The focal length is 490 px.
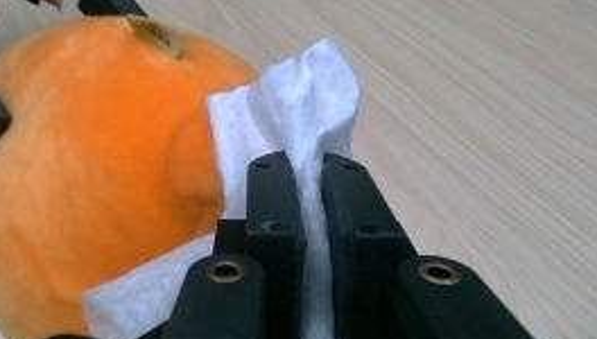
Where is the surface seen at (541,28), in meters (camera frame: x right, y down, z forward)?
(0.174, -0.102, 0.367)

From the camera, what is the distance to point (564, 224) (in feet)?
0.814

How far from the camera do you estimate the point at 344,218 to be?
0.083 metres

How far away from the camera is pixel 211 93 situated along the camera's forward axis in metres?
0.148

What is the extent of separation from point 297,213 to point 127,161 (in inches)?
2.39

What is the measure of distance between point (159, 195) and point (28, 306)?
42mm

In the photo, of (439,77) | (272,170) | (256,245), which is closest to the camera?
(256,245)

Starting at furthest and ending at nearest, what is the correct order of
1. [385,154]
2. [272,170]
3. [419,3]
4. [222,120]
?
[419,3], [385,154], [222,120], [272,170]

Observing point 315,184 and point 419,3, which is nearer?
point 315,184

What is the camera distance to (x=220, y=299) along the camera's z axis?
2.50 inches

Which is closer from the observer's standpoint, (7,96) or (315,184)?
(315,184)

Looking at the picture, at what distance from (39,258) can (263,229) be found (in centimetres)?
6.9

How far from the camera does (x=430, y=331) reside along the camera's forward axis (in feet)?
0.199

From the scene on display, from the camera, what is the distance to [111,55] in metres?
0.143

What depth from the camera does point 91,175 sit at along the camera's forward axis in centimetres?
13.1

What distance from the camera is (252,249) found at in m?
0.076

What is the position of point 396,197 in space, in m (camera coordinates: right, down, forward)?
(0.048, 0.014, 0.249)

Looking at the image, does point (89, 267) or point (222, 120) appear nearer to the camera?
point (89, 267)

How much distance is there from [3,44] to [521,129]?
12.77 inches

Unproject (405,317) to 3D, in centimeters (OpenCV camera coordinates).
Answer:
(1.4, 2.0, 6.8)

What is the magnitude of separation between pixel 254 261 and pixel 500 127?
25.3 cm

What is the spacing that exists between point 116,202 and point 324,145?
0.176ft

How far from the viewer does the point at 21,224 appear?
0.414 ft
